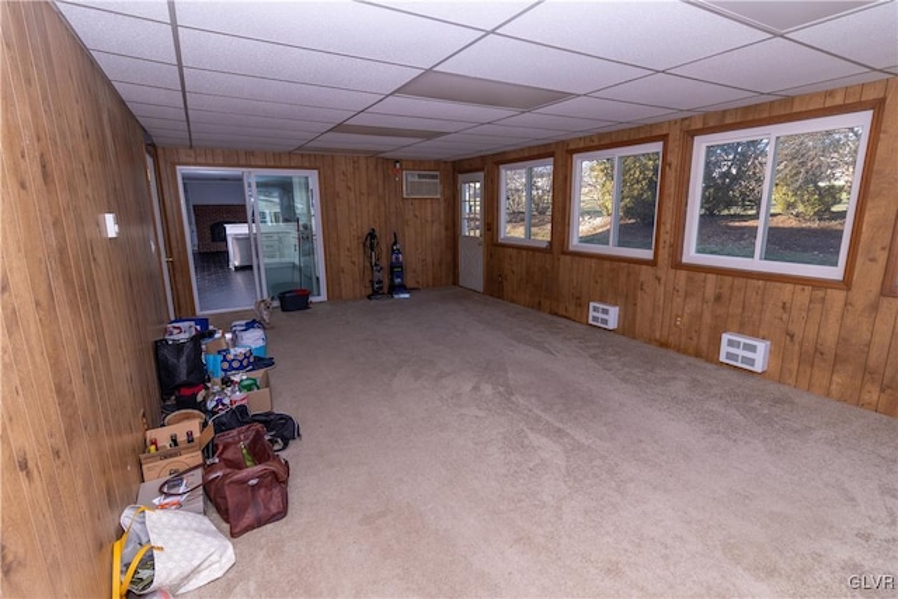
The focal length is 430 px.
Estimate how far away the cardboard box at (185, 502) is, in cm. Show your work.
Edge pixels: (137, 495), (204, 495)
Actual size ≈ 33.9 cm
Size in pixels = 204 - 137 = 67 px
Distance from the camera = focal length × actual size / size in pixels = 430 × 33.9 / 67 = 217.6 cm
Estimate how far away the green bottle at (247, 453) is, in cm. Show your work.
Edge pixels: (240, 442), (251, 467)
Actual size ≈ 15.6 cm
Size in pixels = √((251 - 240)² + (467 - 442)²) = 27 px
Distance from the camera = focal length × actual size / size in pixels = 430 × 15.6 / 27 = 248.4 cm
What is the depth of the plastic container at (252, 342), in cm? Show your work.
Edge pixels: (234, 342), (266, 342)
Actual size ≈ 32.1 cm
Size in pixels = 266 - 234 = 32 px
Distance from the camera = focal length × actual size / size in pixels = 430 × 32.1 / 32 = 431.3 cm
